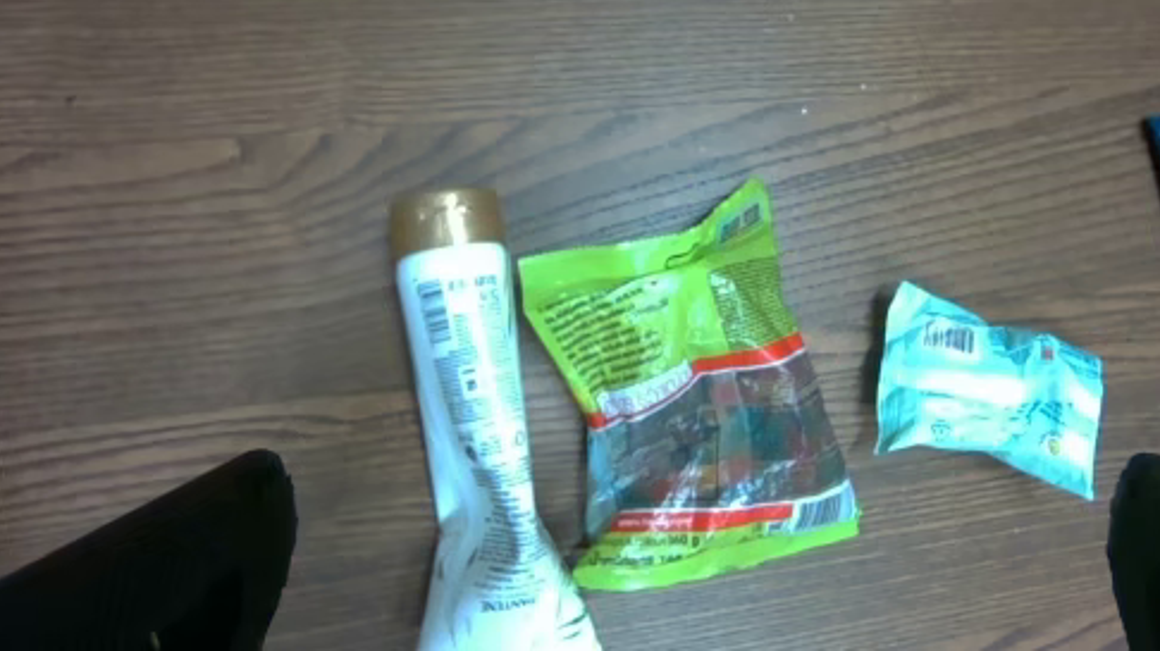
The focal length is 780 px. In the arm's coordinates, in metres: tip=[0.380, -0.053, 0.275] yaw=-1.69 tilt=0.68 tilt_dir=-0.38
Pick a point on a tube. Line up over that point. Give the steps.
Tube: at (504, 599)
Going straight down, the gripper lands at: (565, 406)
Error right in the picture ≈ -0.024 m
Error up in the picture ≈ -0.071 m
Picture right, in the arm's axes = (cos(yaw), sin(yaw)) = (cos(-1.69), sin(-1.69)) = (-0.119, -0.993)
Picture up, in the arm's axes = (-sin(yaw), cos(yaw)) = (0.993, -0.119)
Move = error right × picture right + error up × picture up = -0.024 × (-0.119, -0.993) + (-0.071) × (0.993, -0.119) = (-0.068, 0.032) m
Target = tip + move = (0.380, -0.053) + (-0.068, 0.032) = (0.312, -0.021) m
Length of the move = √((-0.068)² + 0.032²) = 0.075 m
Lined up already (within 0.02 m)? 0.075 ≥ 0.02, so no
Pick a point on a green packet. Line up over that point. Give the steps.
Green packet: at (722, 494)
Going straight down, the gripper lands at: (565, 406)
Error right in the picture ≈ 0.069 m
Error up in the picture ≈ -0.037 m
Picture right, in the arm's axes = (cos(yaw), sin(yaw)) = (cos(-1.69), sin(-1.69)) = (-0.119, -0.993)
Picture up, in the arm's axes = (-sin(yaw), cos(yaw)) = (0.993, -0.119)
Move = error right × picture right + error up × picture up = 0.069 × (-0.119, -0.993) + (-0.037) × (0.993, -0.119) = (-0.045, -0.064) m
Target = tip + move = (0.380, -0.053) + (-0.045, -0.064) = (0.335, -0.117) m
Length of the move = √((-0.045)² + (-0.064)²) = 0.078 m
Lined up already (within 0.02 m)? 0.078 ≥ 0.02, so no
